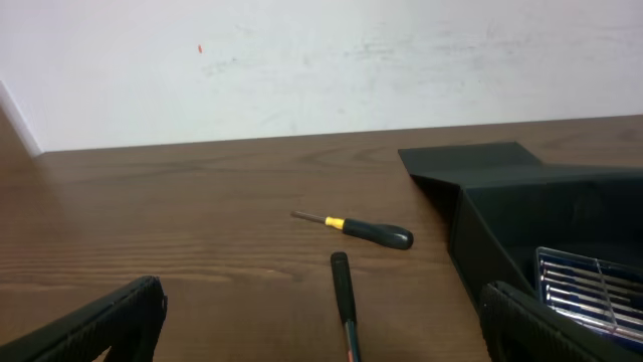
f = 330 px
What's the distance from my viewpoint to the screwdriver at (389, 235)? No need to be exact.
14 in
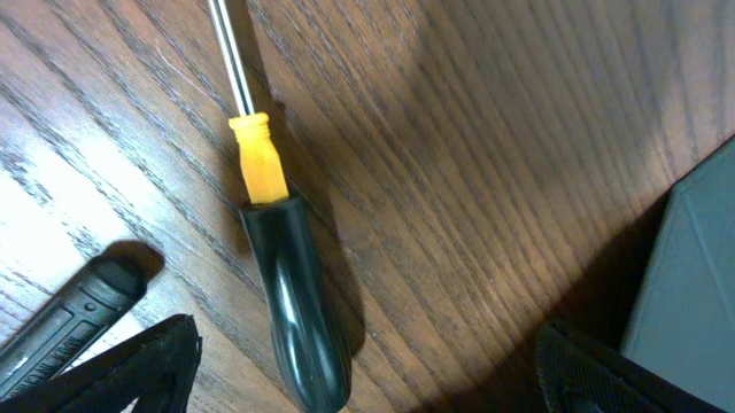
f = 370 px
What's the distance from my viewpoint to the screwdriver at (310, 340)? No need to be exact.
4 in
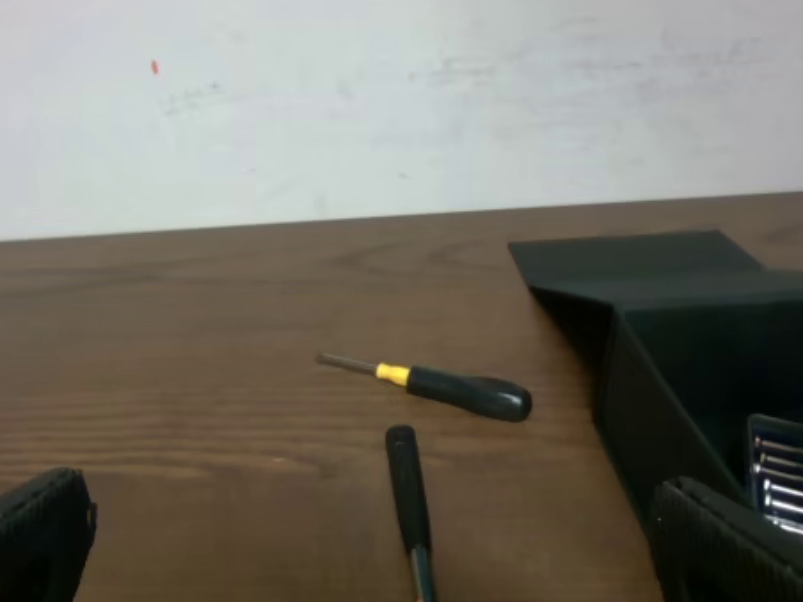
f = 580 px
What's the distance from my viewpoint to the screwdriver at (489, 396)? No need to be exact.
14 in
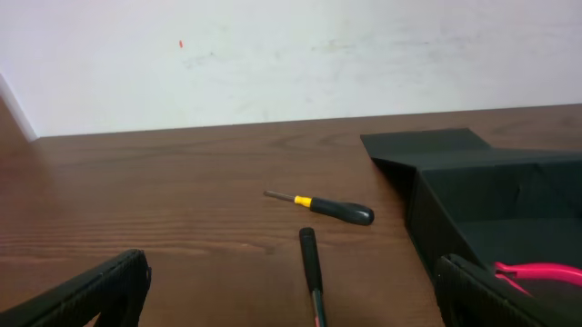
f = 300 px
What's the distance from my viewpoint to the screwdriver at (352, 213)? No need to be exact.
14 in
